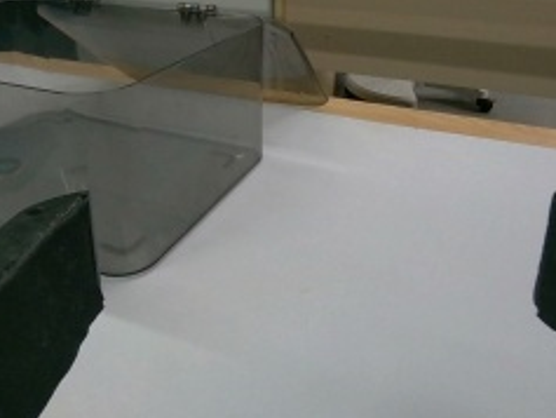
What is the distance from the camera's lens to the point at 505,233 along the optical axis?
0.953 ft

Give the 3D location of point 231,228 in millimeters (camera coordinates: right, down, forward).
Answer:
(-27, 11, 295)

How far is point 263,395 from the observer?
19.9 centimetres

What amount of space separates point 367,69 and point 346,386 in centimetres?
135.3

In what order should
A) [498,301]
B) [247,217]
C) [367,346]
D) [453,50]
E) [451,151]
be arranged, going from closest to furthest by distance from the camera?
1. [367,346]
2. [498,301]
3. [247,217]
4. [451,151]
5. [453,50]

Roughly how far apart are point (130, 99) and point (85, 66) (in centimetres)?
23.4

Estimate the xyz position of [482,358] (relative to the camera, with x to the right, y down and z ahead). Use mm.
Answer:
(84, 61, 215)

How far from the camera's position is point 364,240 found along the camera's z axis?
0.934 ft

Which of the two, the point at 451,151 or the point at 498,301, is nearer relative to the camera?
the point at 498,301

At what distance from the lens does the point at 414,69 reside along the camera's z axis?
1.39 metres

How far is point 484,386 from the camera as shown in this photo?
7.99 inches

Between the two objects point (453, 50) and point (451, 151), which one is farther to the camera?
point (453, 50)

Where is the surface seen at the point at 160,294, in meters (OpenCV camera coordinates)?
(-0.057, 0.041, 0.248)

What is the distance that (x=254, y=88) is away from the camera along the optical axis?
32.4 cm

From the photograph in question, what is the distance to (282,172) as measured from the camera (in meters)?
0.35

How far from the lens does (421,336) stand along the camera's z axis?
0.23 meters

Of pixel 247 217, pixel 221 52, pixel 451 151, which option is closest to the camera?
pixel 221 52

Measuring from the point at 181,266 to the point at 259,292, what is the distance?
0.149 ft

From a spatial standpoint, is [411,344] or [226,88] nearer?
[411,344]

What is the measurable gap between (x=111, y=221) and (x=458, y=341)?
0.17 m

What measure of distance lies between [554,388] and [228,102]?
0.695 ft

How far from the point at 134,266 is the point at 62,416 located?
0.08m

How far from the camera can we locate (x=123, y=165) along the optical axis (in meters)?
0.23
